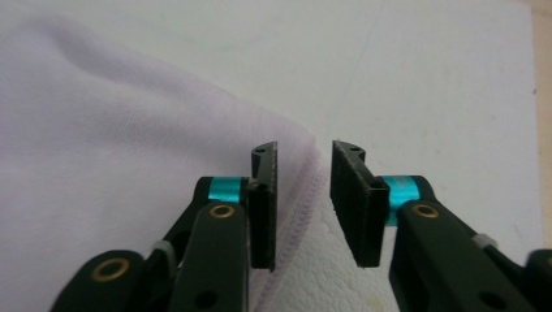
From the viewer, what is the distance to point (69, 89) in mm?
168

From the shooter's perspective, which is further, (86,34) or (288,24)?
(288,24)

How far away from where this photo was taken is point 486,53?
22.0 cm

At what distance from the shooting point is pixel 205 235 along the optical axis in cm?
6.1

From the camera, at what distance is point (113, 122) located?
6.36 inches

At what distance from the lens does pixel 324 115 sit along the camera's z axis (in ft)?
0.569

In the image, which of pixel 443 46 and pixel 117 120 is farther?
pixel 443 46

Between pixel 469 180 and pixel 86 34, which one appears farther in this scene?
pixel 86 34

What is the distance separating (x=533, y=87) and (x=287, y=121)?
0.611ft

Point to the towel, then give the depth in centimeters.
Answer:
[132, 161], 15.0 centimeters

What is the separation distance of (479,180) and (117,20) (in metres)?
0.261

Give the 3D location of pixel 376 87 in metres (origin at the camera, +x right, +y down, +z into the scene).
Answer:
(0.068, -0.046, 0.190)

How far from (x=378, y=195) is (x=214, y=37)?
0.176m

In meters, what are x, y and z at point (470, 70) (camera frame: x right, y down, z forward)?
(0.144, -0.063, 0.207)

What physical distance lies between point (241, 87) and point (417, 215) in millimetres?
138

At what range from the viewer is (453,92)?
194 mm

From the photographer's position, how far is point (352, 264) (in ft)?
0.424

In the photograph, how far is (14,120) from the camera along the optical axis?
0.506 feet
